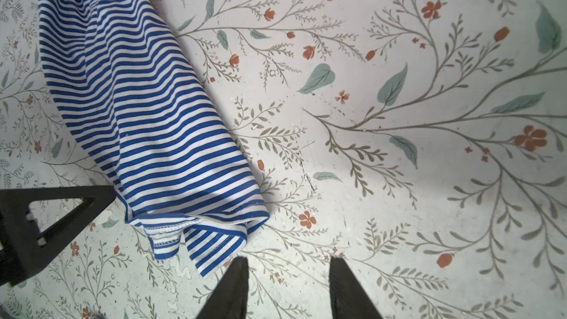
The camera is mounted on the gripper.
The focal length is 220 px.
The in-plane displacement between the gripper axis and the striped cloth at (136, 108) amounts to 0.160 m left and 0.011 m up.
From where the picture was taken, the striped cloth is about 0.239 m away.
